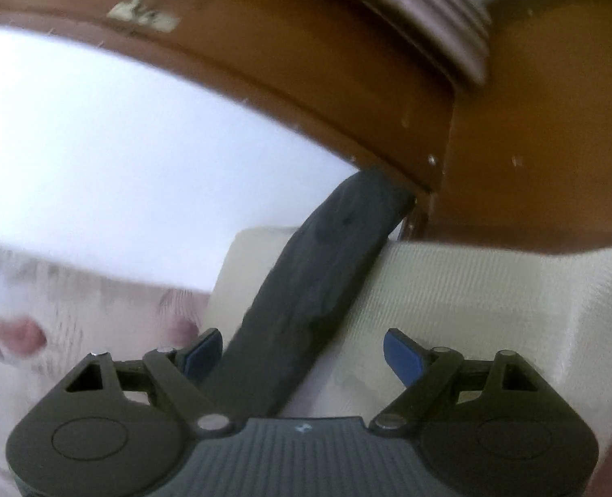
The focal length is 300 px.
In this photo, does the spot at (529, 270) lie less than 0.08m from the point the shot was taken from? no
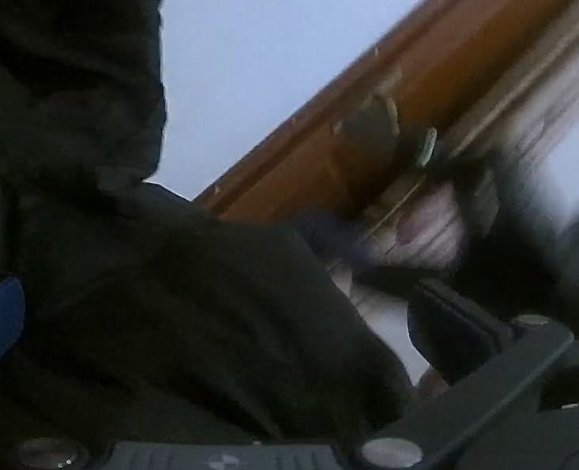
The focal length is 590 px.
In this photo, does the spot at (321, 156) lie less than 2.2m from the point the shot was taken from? yes
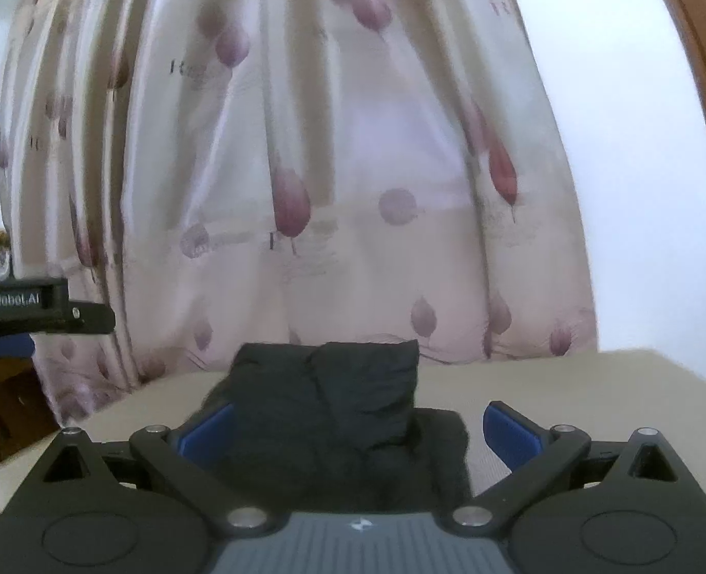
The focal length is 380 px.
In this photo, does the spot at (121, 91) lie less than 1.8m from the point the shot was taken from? yes
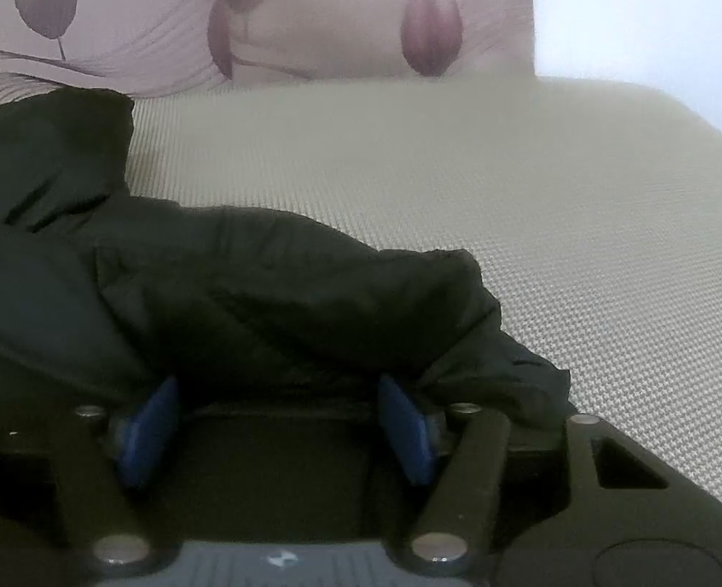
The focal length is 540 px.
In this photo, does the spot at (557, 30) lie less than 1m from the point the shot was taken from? yes
